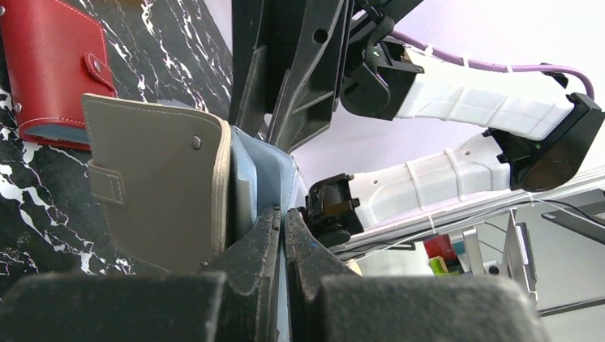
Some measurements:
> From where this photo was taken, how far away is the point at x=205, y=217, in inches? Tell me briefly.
I'd say 6.4 in.
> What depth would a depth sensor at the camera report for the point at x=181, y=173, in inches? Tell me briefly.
6.4 in from the camera.
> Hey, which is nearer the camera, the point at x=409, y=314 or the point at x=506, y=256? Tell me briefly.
The nearer one is the point at x=409, y=314.
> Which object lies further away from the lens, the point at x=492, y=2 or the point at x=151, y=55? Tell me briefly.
It's the point at x=492, y=2.
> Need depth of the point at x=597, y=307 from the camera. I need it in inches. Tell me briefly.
Maybe 101.0 in.
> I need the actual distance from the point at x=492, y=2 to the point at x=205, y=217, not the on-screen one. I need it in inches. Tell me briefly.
Looks like 26.2 in.
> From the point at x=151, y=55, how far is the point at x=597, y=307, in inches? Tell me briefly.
Approximately 131.3 in.
